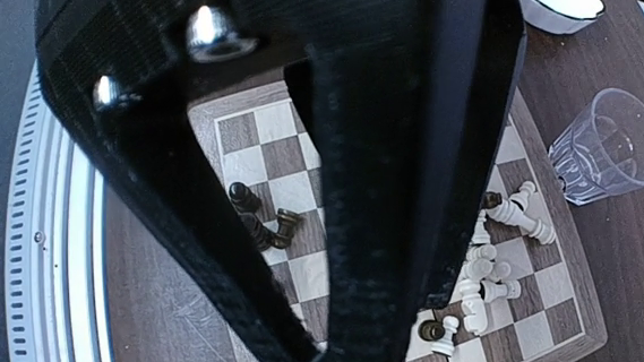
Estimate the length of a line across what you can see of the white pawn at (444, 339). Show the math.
Physical size ~ 2.6 cm
Edges: (440, 353), (452, 317)
Apparent size = sqrt((452 - 440)**2 + (353 - 317)**2) = 38 px
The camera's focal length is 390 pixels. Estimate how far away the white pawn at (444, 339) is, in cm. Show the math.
Depth = focal length * physical size / apparent size = 390 * 2.6 / 38 = 26.7 cm
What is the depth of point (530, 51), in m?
0.360
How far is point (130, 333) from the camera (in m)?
0.263
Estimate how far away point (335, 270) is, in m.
0.044
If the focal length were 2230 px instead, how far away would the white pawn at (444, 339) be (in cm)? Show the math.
Depth = focal length * physical size / apparent size = 2230 * 2.6 / 38 = 152.6 cm
